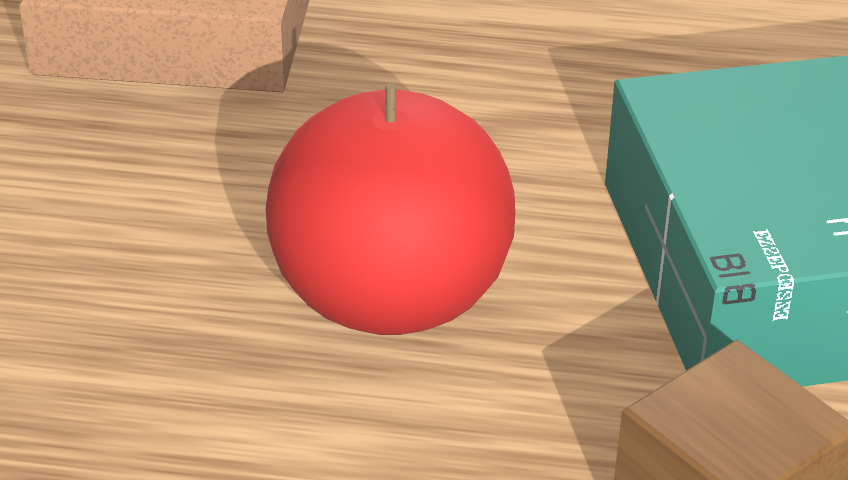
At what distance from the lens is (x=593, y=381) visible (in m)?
0.473

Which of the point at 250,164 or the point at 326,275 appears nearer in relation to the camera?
the point at 326,275

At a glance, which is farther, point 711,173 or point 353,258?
point 711,173

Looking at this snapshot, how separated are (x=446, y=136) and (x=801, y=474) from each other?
0.121m

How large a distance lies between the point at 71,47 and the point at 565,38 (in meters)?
0.154

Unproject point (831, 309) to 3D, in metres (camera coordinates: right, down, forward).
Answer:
(0.099, 0.017, 0.455)

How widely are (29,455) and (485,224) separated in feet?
0.406

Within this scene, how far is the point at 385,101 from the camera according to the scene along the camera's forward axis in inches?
18.33

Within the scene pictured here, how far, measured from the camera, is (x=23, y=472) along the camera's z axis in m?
0.447

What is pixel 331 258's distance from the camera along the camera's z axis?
0.451 m

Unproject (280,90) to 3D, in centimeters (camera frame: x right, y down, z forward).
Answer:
(-4.4, -4.5, 56.6)

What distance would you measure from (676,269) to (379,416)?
0.276 ft

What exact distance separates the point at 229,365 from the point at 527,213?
0.330 feet

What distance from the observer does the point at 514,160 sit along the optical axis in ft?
1.781

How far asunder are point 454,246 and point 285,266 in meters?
0.044

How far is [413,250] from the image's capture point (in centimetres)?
44.7

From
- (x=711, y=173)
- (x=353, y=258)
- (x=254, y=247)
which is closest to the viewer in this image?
(x=353, y=258)

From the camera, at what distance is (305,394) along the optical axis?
468 mm

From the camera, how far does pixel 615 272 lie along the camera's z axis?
0.505m

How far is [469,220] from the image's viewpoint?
1.485 feet

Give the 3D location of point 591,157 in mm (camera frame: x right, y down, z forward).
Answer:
(49, -24, 544)

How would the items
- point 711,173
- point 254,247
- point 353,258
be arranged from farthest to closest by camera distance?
point 254,247 > point 711,173 > point 353,258
